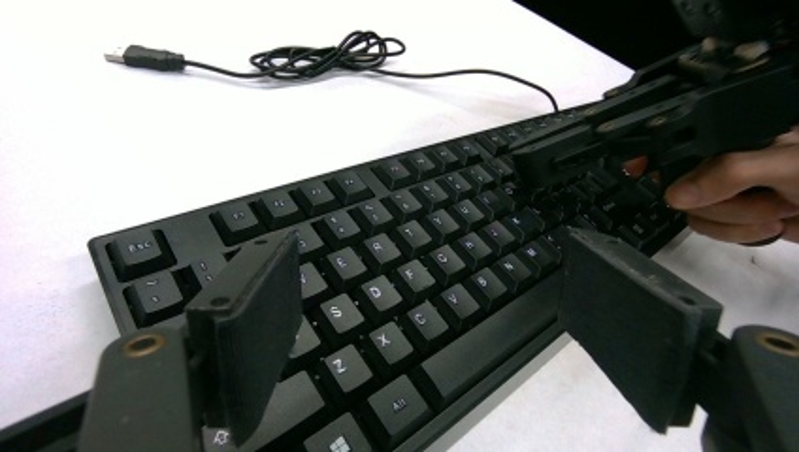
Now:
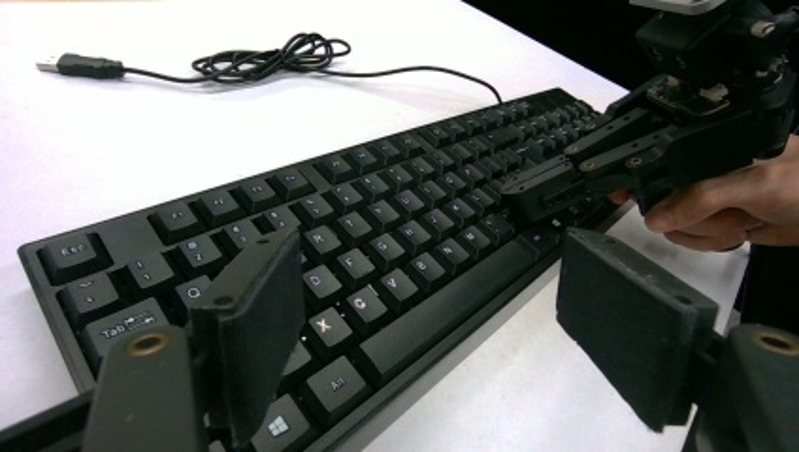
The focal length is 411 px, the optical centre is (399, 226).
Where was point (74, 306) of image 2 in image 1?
[140, 304]
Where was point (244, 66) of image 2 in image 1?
[300, 63]
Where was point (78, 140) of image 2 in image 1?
[141, 132]
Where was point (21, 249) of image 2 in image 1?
[91, 243]
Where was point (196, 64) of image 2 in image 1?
[254, 59]
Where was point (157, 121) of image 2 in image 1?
[215, 115]
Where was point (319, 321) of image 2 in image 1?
[379, 335]
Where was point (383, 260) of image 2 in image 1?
[443, 274]
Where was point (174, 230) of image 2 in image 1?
[235, 231]
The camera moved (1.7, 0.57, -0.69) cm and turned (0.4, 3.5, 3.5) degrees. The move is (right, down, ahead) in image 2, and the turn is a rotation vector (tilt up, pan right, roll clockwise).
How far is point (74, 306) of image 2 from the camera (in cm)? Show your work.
In image 1: (140, 304)
Lens distortion: small
Without the rotation = (140, 304) rotated by (-0.4, -3.5, -3.5) degrees = (109, 327)
Shift in x = 109 − 74 = 35 px
Pixels from centre = 109 − 399 = -290 px
Depth = (focal length × move right − pixels from centre × move ahead) ÷ shift = (411 × 1.7 − (-290) × (-0.69)) ÷ 35 = (698.7 − 200.1) ÷ 35 = 498.6 ÷ 35 = 14.2 cm
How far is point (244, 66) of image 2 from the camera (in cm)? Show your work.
In image 1: (300, 63)
Lens distortion: small
Without the rotation = (300, 63) rotated by (-0.4, -3.5, -3.5) degrees = (263, 71)
Shift in x = 263 − 244 = 19 px
Pixels from centre = 263 − 399 = -136 px
Depth = (focal length × move right − pixels from centre × move ahead) ÷ shift = (411 × 1.7 − (-136) × (-0.69)) ÷ 19 = (698.7 − 93.84) ÷ 19 = 604.86 ÷ 19 = 31.8 cm
